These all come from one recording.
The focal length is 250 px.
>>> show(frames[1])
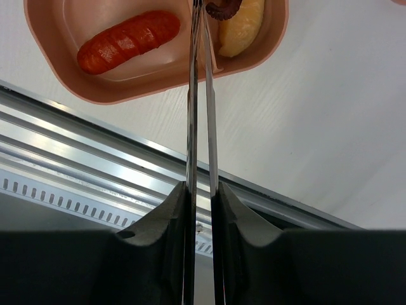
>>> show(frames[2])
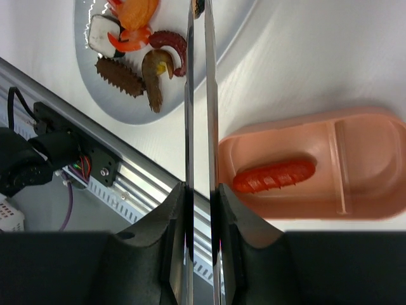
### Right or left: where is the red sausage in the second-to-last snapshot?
Left.

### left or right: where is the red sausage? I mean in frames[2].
Right.

